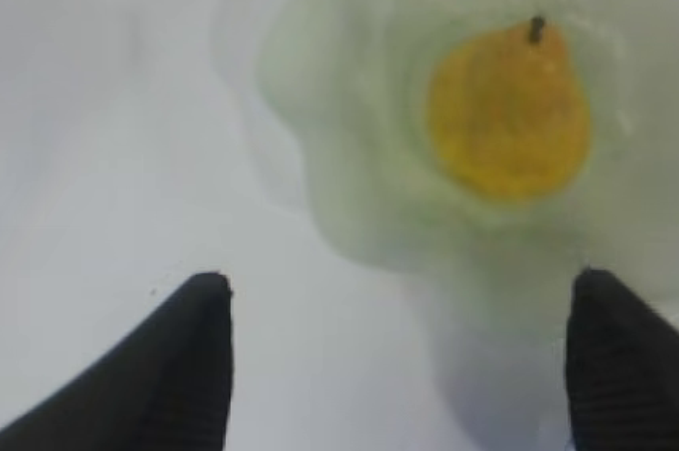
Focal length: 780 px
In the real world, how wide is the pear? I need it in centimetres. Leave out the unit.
6.4
